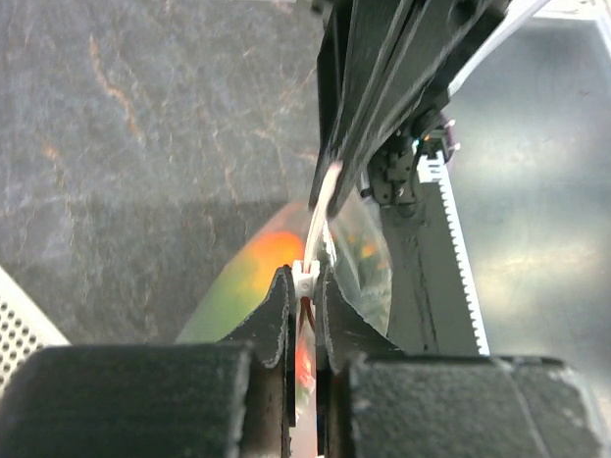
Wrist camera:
Input: Is pixel 389,94 nearer the camera than pixel 504,333, or is it the reverse?
(A) pixel 504,333
(B) pixel 389,94
Output: (B)
Input: Can you tell if pixel 34,34 is more than 10 in away from the camera?
(A) No
(B) Yes
Output: (B)
Input: How far away does pixel 308,304 sit from the point where this was shot?
(A) 7.4 in
(B) 4.5 in
Output: (B)
